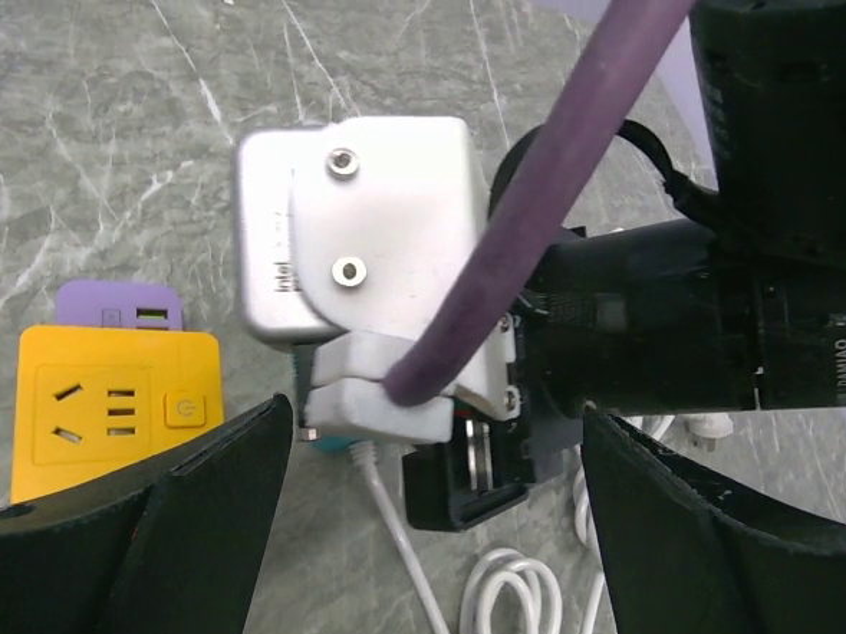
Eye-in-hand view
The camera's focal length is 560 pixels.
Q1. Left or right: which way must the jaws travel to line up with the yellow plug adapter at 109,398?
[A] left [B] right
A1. A

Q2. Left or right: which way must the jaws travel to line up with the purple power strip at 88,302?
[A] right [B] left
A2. B

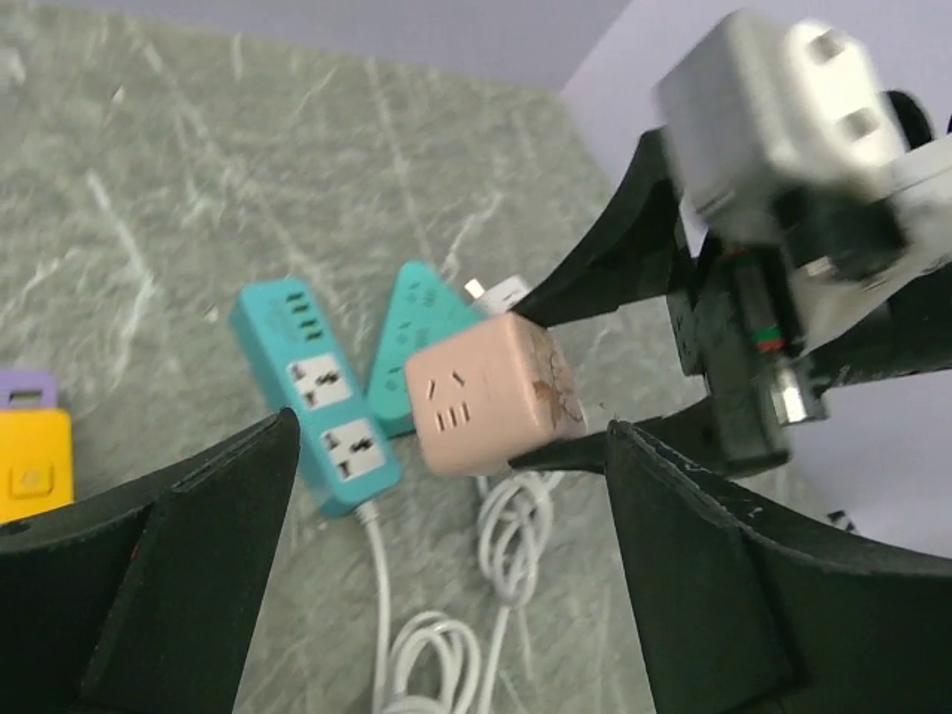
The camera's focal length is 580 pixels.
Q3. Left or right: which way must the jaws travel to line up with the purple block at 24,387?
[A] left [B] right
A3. A

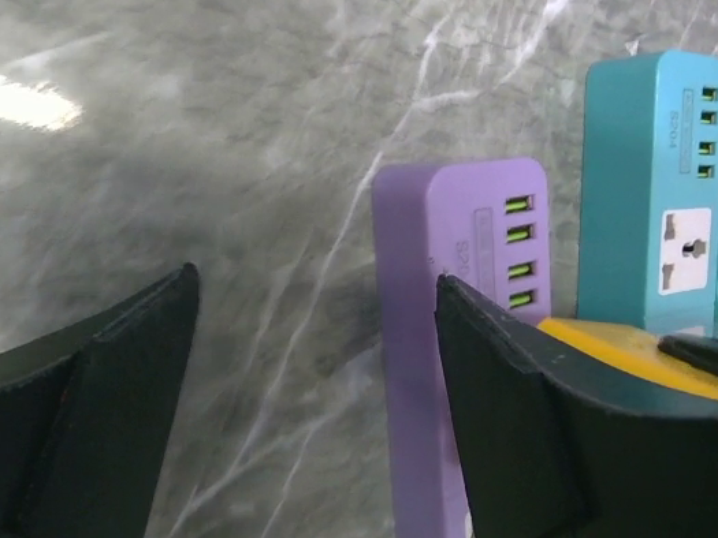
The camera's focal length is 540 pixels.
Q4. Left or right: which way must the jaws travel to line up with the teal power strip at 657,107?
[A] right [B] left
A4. A

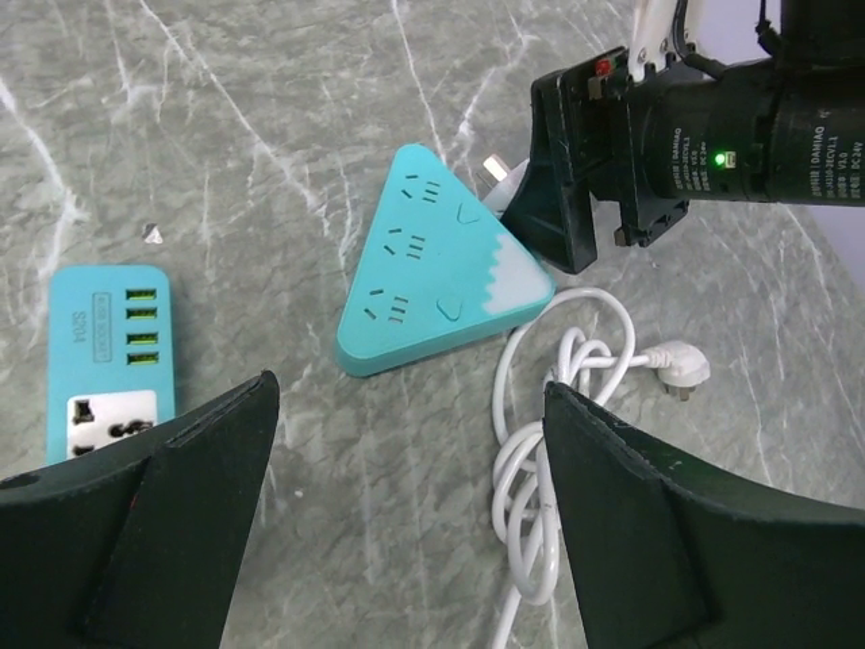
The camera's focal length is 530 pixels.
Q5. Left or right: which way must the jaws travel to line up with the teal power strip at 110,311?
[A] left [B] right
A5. A

